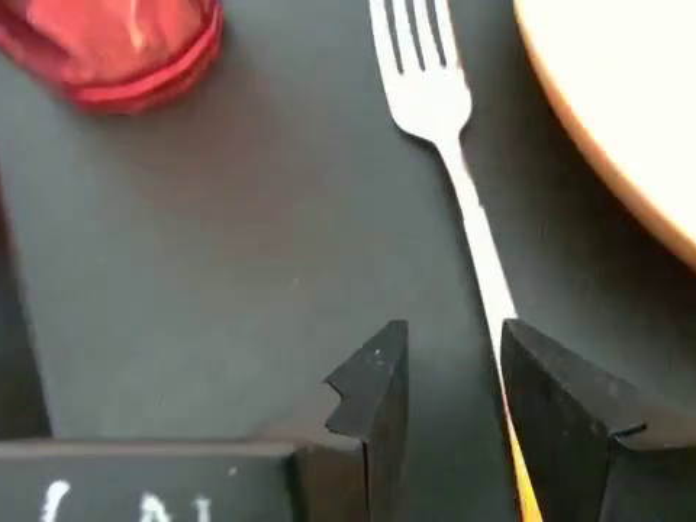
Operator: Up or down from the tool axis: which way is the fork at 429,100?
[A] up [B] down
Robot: A
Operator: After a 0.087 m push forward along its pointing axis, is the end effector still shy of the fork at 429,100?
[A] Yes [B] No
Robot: B
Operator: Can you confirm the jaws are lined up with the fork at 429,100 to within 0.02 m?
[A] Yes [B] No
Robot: B
